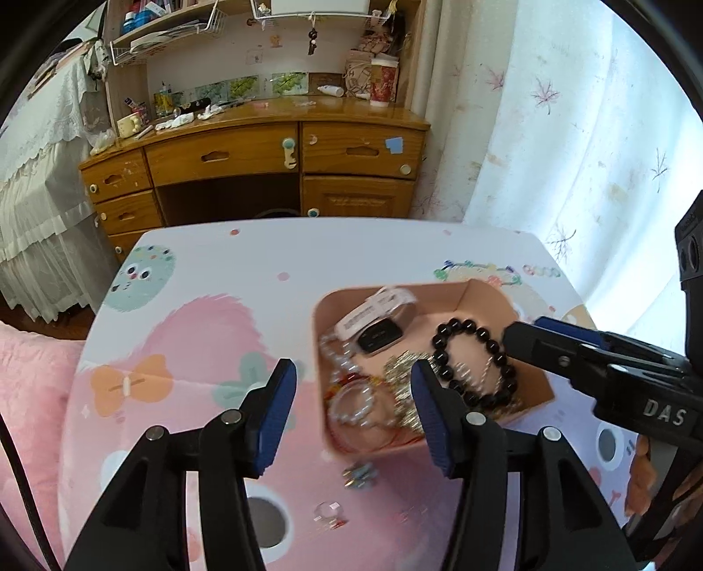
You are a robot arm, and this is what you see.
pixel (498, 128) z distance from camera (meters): 0.34
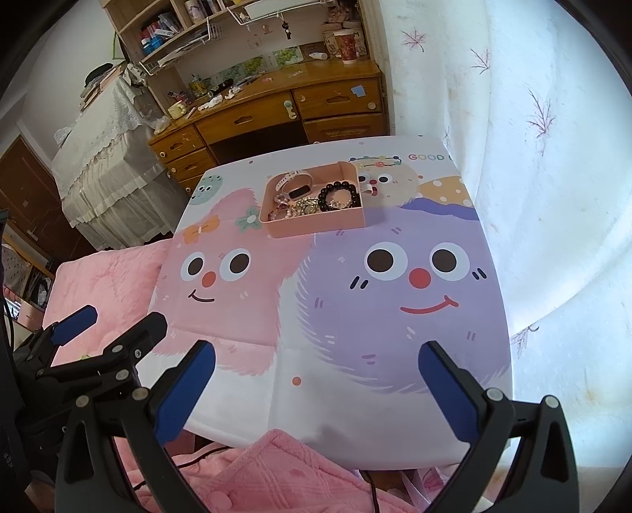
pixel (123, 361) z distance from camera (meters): 0.09
